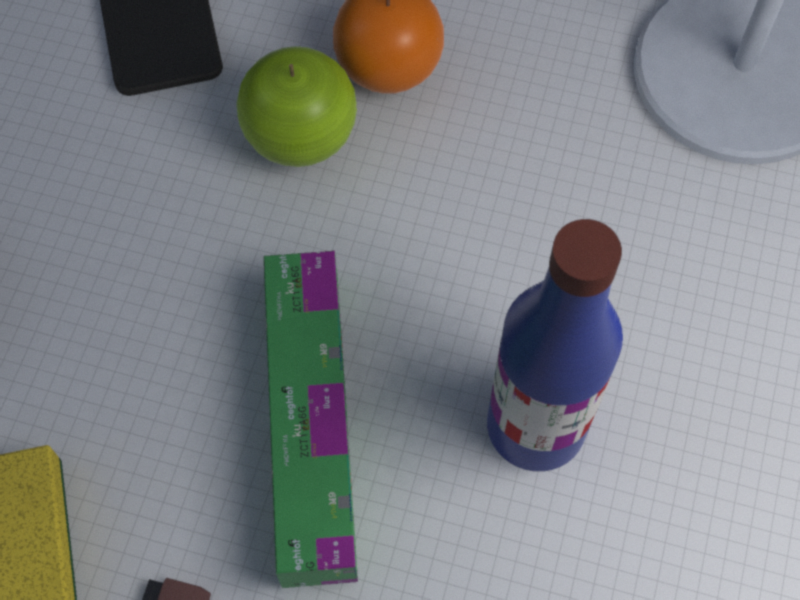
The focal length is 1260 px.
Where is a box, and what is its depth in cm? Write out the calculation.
Location: (308, 422)
Opposite edges: (295, 253), (317, 584)
Span in the image = √((317 − 295)² + (584 − 253)²) = 332 px
True span ≈ 19.6 cm
Distance = focal length × true span ÷ span in the image = 1260 × 19.6 ÷ 332 = 74.4 cm
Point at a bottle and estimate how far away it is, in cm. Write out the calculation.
Location: (557, 352)
Opposite edges: (502, 334), (618, 356)
Span in the image = √((618 − 502)² + (356 − 334)²) = 118 px
True span ≈ 5.8 cm
Distance = focal length × true span ÷ span in the image = 1260 × 5.8 ÷ 118 = 61.9 cm
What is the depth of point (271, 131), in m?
0.78
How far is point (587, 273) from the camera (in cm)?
54.1
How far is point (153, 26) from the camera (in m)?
0.87
